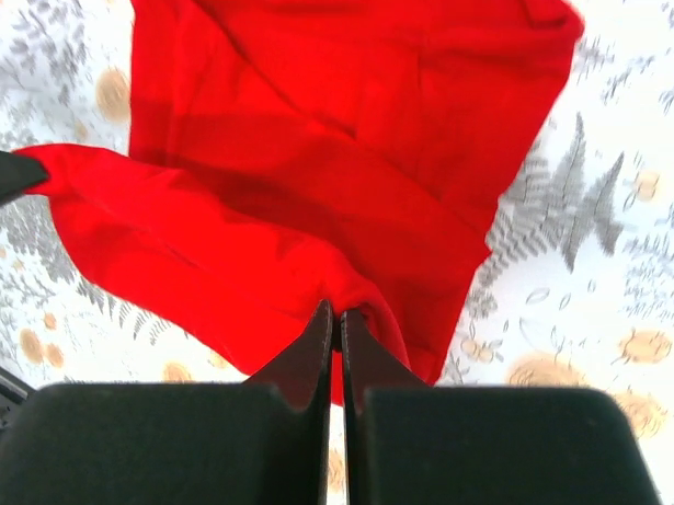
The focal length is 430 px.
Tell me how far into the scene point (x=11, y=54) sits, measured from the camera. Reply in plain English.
Point (x=11, y=54) sits 14.8 inches from the camera.
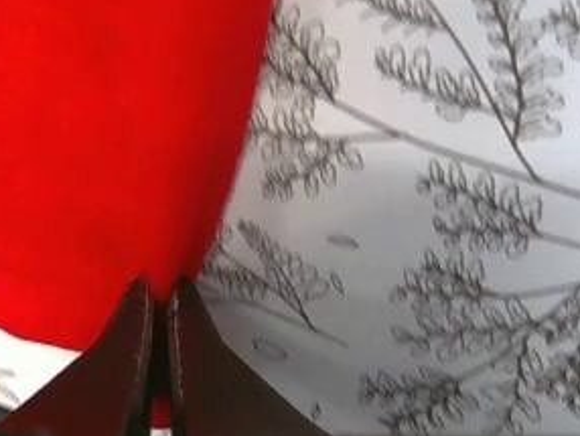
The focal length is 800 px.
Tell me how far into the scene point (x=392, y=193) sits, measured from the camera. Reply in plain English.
Point (x=392, y=193) sits 5.2 inches from the camera.
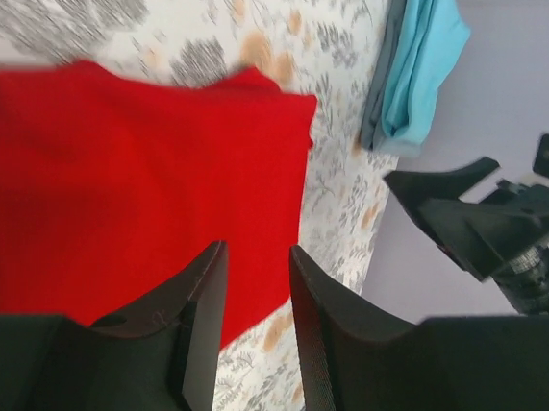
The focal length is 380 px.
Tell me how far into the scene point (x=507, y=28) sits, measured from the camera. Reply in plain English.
Point (x=507, y=28) sits 25.1 inches from the camera.
